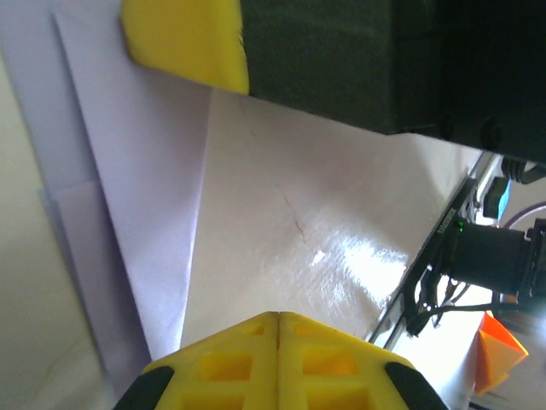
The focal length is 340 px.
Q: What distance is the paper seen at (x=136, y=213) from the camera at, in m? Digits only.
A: 0.098
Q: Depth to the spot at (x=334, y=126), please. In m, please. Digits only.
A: 0.168
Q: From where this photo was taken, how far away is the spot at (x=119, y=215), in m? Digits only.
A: 0.094
